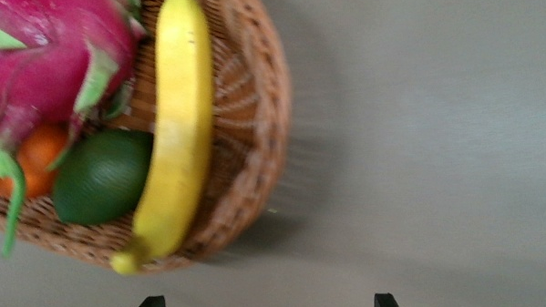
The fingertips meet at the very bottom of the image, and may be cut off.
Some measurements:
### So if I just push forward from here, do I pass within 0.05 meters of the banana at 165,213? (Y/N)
N

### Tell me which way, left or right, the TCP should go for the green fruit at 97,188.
left

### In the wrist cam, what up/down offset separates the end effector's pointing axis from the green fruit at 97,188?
up by 0.04 meters

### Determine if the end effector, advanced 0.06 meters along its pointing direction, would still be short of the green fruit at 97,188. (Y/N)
Y

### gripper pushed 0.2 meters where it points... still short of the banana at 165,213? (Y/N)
N

